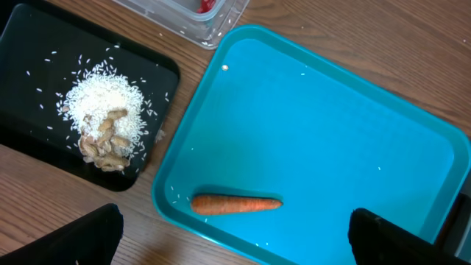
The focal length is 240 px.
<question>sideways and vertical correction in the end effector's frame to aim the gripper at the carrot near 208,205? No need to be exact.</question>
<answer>left by 4 centimetres, down by 16 centimetres</answer>
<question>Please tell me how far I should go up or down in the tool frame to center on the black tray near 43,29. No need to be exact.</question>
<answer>up by 6 centimetres</answer>
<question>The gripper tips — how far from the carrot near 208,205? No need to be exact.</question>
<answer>24 centimetres</answer>
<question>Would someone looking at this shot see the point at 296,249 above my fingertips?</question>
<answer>no</answer>
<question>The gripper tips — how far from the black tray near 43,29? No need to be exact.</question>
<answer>40 centimetres</answer>
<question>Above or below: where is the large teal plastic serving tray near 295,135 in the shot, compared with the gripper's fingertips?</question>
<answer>above</answer>
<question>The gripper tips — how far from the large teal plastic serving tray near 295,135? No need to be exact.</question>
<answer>27 centimetres</answer>
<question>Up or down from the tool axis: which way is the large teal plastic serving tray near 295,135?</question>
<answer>down</answer>
